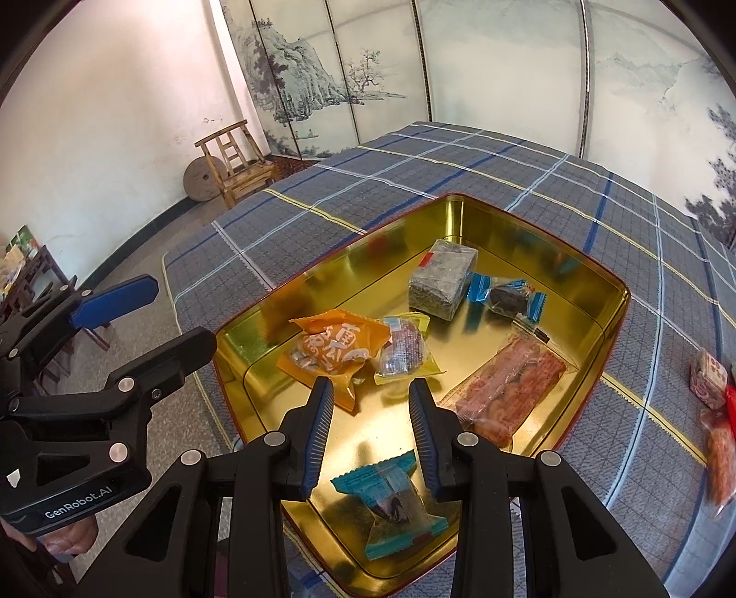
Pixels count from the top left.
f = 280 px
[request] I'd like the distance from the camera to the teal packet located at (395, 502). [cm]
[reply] 10.9 cm
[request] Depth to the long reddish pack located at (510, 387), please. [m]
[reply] 0.139 m
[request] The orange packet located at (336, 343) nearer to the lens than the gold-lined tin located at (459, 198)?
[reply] yes
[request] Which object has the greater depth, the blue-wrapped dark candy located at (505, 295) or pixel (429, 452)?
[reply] the blue-wrapped dark candy located at (505, 295)
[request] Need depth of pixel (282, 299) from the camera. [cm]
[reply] 18.6 cm
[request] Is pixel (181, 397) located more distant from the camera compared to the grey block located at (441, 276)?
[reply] yes
